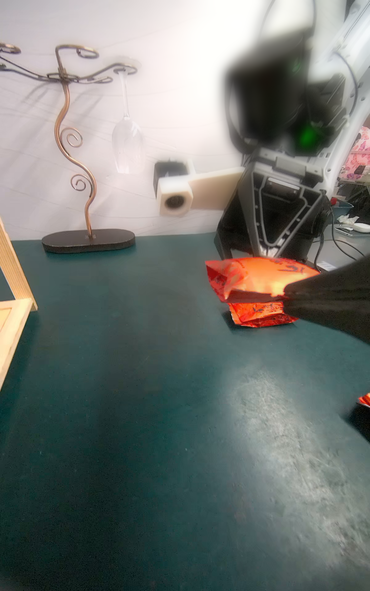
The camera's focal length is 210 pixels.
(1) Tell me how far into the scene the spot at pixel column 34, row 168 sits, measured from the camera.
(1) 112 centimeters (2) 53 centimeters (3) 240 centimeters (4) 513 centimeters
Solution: 2
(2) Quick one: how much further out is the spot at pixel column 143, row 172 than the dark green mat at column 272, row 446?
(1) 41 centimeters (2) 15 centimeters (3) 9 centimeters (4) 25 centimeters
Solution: 1
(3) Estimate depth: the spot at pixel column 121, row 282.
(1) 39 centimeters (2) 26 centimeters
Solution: 1
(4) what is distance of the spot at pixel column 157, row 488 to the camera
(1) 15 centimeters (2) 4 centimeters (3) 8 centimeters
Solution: 1
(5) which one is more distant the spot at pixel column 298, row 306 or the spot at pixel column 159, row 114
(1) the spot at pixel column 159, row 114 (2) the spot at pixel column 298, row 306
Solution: 1
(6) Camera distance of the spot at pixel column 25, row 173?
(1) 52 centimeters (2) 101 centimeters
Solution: 1
